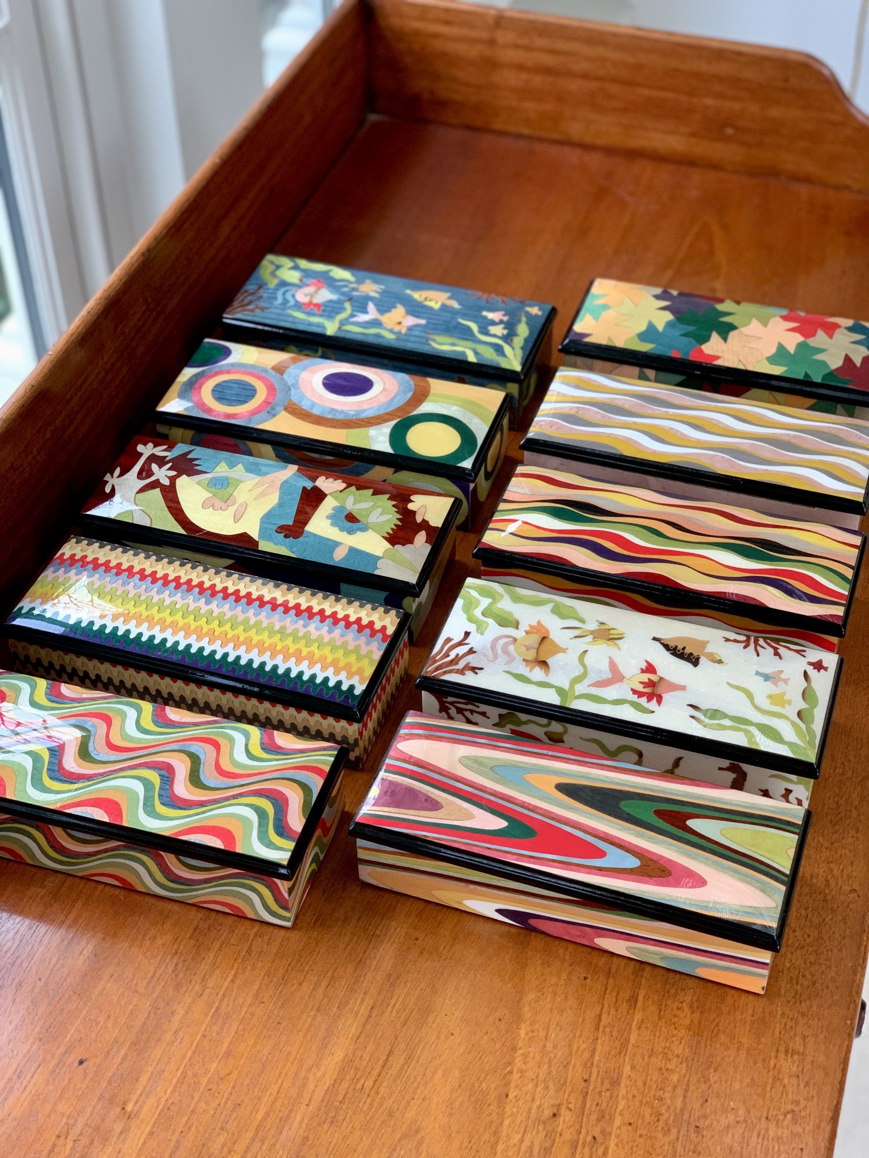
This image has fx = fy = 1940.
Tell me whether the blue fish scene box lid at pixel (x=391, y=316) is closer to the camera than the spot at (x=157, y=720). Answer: no
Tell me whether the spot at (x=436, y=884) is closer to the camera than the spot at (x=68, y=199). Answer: yes
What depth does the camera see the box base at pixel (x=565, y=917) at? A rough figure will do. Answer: 93 centimeters
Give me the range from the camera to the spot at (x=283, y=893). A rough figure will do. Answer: 92 centimeters
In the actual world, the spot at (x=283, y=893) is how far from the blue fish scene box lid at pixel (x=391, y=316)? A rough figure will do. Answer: 44 centimeters
